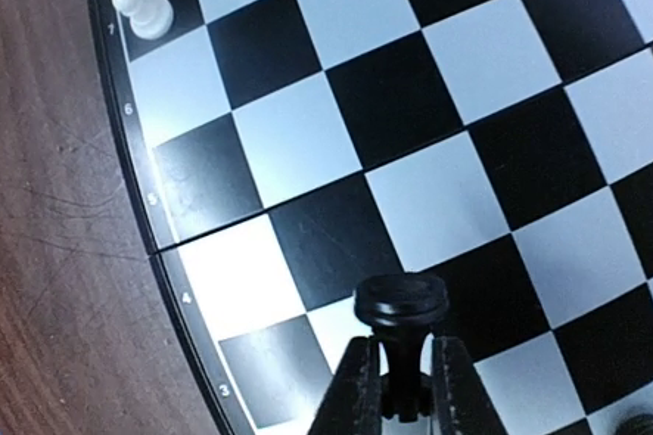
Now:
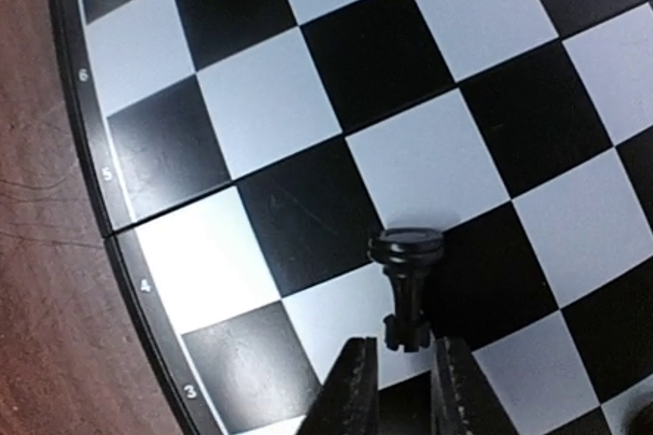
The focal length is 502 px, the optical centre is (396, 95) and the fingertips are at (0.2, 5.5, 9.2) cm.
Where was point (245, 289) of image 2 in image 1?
[275, 303]
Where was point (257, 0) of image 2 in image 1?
[286, 46]
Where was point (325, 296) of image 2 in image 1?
[346, 311]
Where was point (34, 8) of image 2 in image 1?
[79, 38]
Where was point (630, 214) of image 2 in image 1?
[621, 247]
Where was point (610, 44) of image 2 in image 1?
[611, 89]
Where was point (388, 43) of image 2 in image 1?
[404, 88]
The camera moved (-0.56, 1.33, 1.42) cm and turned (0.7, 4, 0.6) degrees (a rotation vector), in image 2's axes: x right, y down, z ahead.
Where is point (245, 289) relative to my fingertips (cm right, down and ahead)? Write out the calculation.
Same point in image 1: (275, 303)
Lens distortion: too large to triangulate
Estimated depth: about 11.8 cm
Right of the camera: about -3.9 cm
Down from the camera: about 5.0 cm
Offset = (right, down, depth) - fingertips = (-3.9, 5.0, 11.8) - (0.2, 5.5, 9.2) = (-4.1, -0.5, 2.6) cm
Is that point where the fingertips would close? no
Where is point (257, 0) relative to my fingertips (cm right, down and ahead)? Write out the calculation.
Same point in image 1: (286, 46)
Lens distortion: small
Corrected for the turn = (286, 46) rotated by (-0.7, -4, -0.6) degrees = (248, 53)
Disparity in y = 53 - 0 = 53 px
Pixels from centre = 53 - 95 = -42 px
Depth = (focal length * move down - pixels from centre * move ahead) / disparity = (502 * 1.33 - (-42) * 1.42) / 53 = (667.66 - (-59.64)) / 53 = 727.3 / 53 = 13.7 cm
Right of the camera: about -3.9 cm
Down from the camera: about -2.7 cm
Offset = (right, down, depth) - fingertips = (-3.9, -2.7, 13.7) - (0.2, 5.5, 9.2) = (-4.1, -8.2, 4.5) cm
Is that point where the fingertips would close? no
